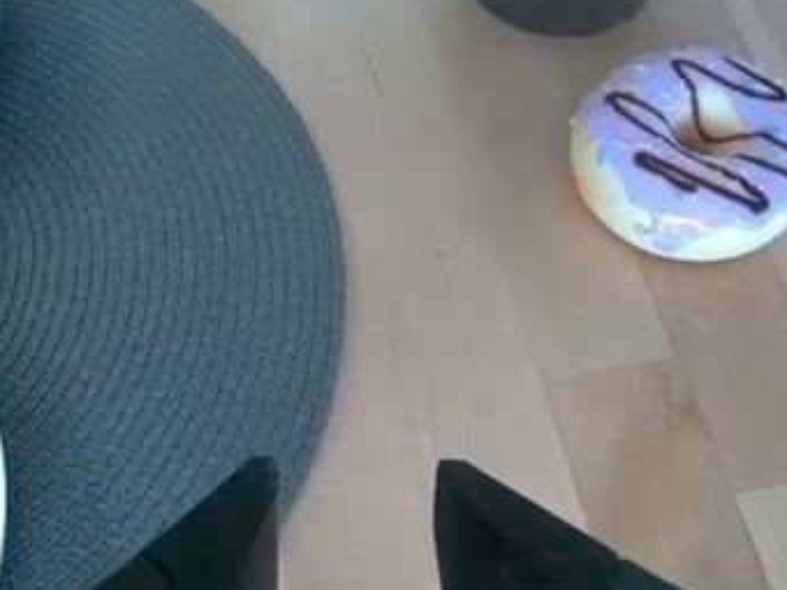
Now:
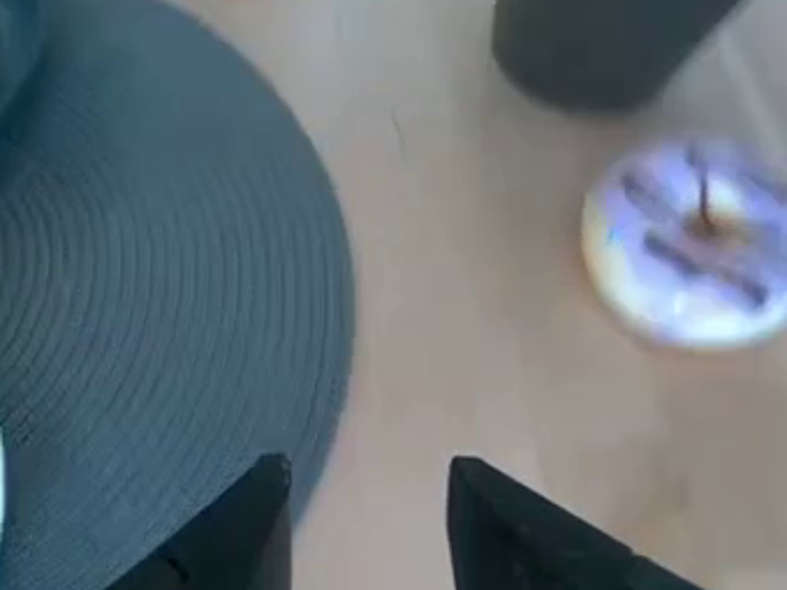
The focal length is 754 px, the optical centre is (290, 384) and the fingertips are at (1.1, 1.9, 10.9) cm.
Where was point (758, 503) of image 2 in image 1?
[775, 416]
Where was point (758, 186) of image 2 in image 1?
[753, 85]
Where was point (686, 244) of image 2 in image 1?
[679, 157]
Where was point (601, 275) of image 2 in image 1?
[594, 197]
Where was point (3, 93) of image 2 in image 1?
out of view
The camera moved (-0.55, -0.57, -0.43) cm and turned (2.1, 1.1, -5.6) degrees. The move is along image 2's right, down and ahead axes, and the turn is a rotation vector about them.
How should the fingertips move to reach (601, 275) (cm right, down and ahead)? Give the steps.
Match in image 1: (594, 197)
Lens distortion: small
With the camera's turn undone = (594, 197) rotated by (-2.1, -1.1, 5.6) degrees = (590, 257)
Shift in y = 257 − 275 = -18 px
Pixels from centre = 257 − 384 = -127 px
Depth = (focal length × move down − pixels from centre × move ahead) ÷ shift = (754 × (-0.57) − (-127) × (-0.43)) ÷ (-18) = (-429.78 − 54.61) ÷ (-18) = -484.39 ÷ (-18) = 26.9 cm
Right of the camera = (x − centre x) × depth ÷ focal length = (601 − 290) × 26.9 ÷ 754 = 11.1 cm
Down from the camera = (y − centre y) × depth ÷ focal length = (275 − 384) × 26.9 ÷ 754 = -3.9 cm
Offset = (right, down, depth) − fingertips = (11.1, -3.9, 26.9) − (1.1, 1.9, 10.9) = (10.0, -5.8, 16.0) cm
Would the fingertips close on that exact spot? no
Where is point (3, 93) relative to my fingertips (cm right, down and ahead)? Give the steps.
Match in image 1: out of view, so can't triangulate
Depth ≈ 27.9 cm
Right of the camera = (x − centre x) × depth ÷ focal length = (3 − 290) × 27.9 ÷ 754 = -10.6 cm
Down from the camera = (y − centre y) × depth ÷ focal length = (93 − 384) × 27.9 ÷ 754 = -10.8 cm
Offset = (right, down, depth) − fingertips = (-10.6, -10.8, 27.9) − (1.1, 1.9, 10.9) = (-11.7, -12.7, 17.0) cm
Would the fingertips close on that exact spot? no
